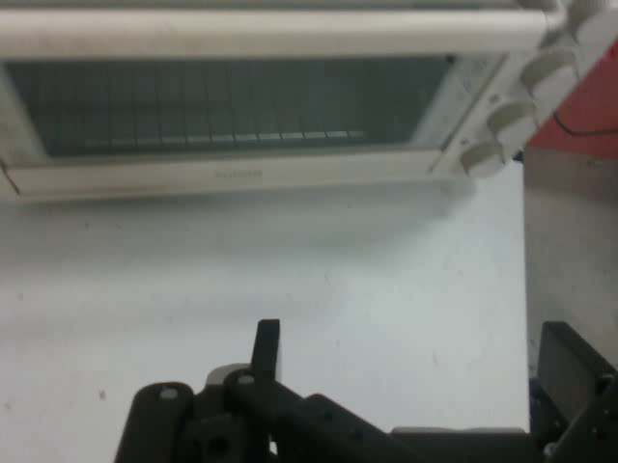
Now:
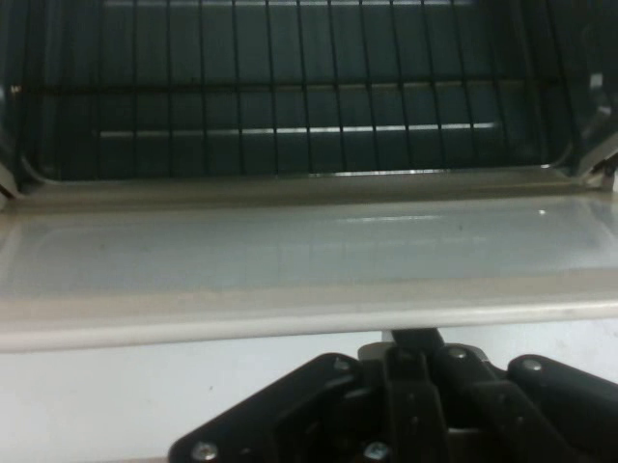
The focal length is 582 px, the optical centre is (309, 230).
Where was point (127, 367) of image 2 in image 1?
[106, 302]
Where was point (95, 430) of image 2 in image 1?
[83, 347]
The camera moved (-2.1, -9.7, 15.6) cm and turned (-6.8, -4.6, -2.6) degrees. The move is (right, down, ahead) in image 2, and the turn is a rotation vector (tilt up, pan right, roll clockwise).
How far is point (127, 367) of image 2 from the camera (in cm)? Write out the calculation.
In image 1: (106, 302)
Lens distortion: small
With the camera's turn undone = (106, 302) rotated by (6.8, 4.6, 2.6) degrees = (157, 224)
Parallax in y = 224 - 367 = -143 px
Pixels from centre = 224 - 230 = -6 px
Depth = (focal length * move down - pixels from centre * move ahead) / parallax = (582 * (-9.7) - (-6) * 15.6) / (-143) = (-5645.4 - (-93.6)) / (-143) = -5551.8 / (-143) = 38.8 cm
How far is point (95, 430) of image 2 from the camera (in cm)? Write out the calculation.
In image 1: (83, 347)
Lens distortion: small
With the camera's turn undone = (83, 347) rotated by (6.8, 4.6, 2.6) degrees = (135, 265)
Parallax in y = 265 - 430 = -165 px
Pixels from centre = 265 - 230 = 35 px
Depth = (focal length * move down - pixels from centre * move ahead) / parallax = (582 * (-9.7) - 35 * 15.6) / (-165) = (-5645.4 - 546) / (-165) = -6191.4 / (-165) = 37.5 cm
